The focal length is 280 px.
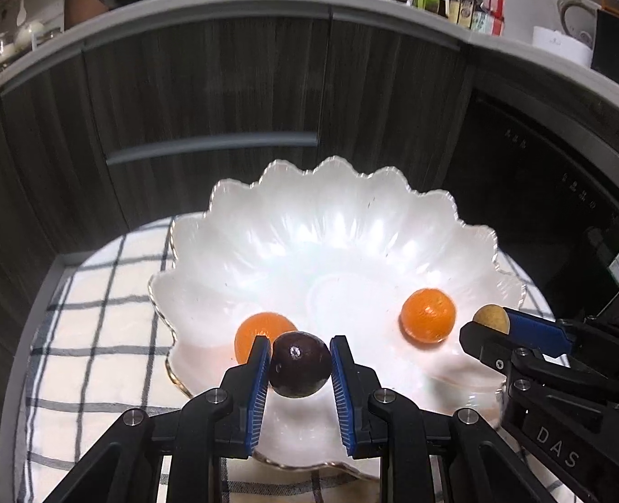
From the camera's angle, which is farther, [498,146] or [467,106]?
[467,106]

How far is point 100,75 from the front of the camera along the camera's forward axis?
1.404ft

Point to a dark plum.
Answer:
(299,365)

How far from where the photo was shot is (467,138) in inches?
25.29

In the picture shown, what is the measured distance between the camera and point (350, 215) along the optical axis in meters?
0.299

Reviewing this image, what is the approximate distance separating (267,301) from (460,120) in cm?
75.4

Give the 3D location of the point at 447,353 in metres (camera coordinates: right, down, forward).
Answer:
(0.115, 0.082, 0.200)

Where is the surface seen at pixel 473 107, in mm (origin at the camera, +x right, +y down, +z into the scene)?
(441, -395, 583)

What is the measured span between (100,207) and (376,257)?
82.6 centimetres

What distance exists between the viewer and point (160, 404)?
161mm

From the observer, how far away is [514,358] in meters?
0.086

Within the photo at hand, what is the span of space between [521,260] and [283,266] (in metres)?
0.564

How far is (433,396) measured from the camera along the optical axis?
172 mm

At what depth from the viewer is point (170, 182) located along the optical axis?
2.264ft

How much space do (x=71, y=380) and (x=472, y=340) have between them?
29.8 cm

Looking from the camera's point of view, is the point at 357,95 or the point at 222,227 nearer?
the point at 222,227

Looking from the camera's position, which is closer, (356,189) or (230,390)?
(230,390)

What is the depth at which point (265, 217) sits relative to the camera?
10.59 inches
